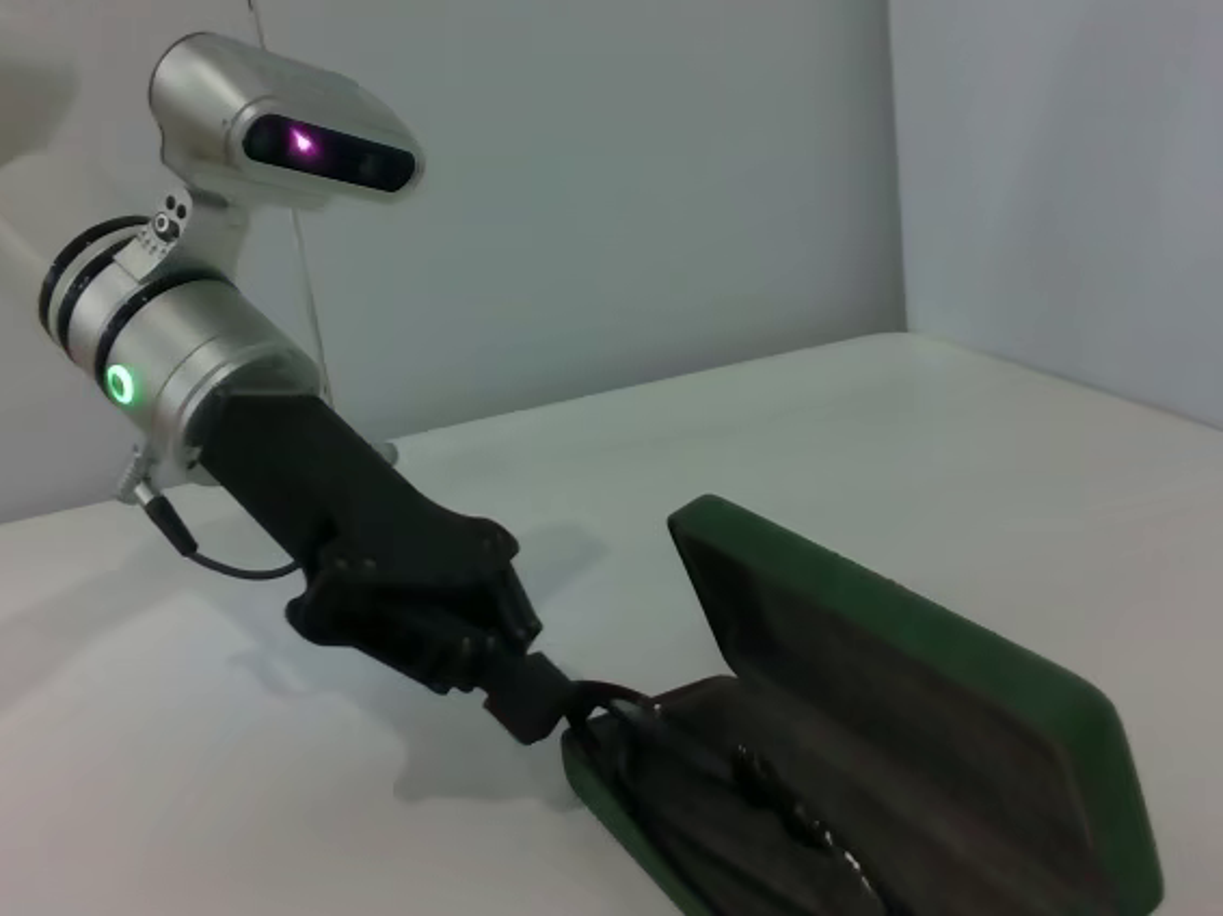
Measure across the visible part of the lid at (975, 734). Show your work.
Real size ≈ 16.1 cm
Edges: (681, 510), (1159, 874)
Size in the image = sqrt((1159 - 681)^2 + (874 - 510)^2) = 601 px
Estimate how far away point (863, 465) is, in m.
0.674
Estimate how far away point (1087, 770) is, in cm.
28.8
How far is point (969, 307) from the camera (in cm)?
82.9
